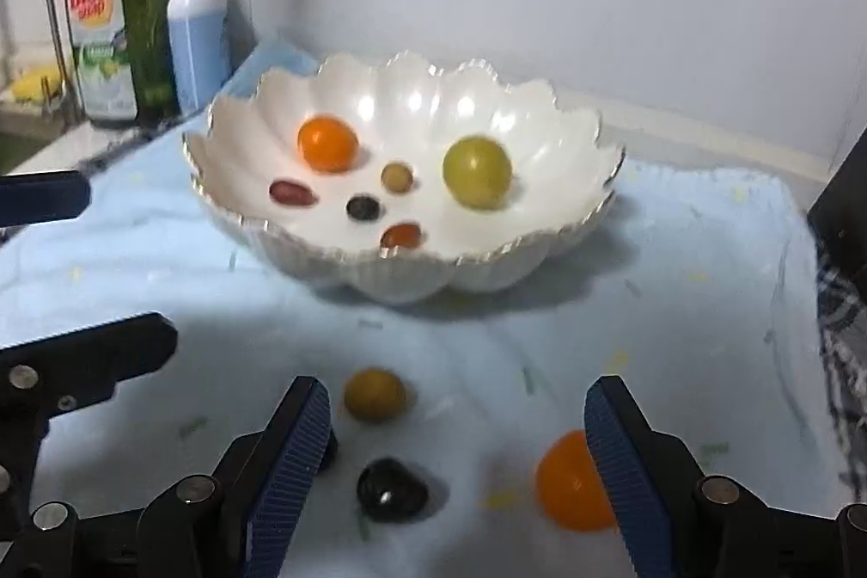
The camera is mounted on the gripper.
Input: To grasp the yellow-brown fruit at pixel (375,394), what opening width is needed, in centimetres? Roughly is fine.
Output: ~3 cm.
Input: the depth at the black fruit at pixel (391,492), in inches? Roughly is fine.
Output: ~7 in.
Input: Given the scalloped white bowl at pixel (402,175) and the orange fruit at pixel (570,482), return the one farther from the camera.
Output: The scalloped white bowl.
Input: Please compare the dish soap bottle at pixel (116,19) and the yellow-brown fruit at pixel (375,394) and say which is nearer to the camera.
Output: The yellow-brown fruit.
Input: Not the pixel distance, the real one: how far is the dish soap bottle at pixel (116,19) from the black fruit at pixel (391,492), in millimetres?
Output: ~459 mm.
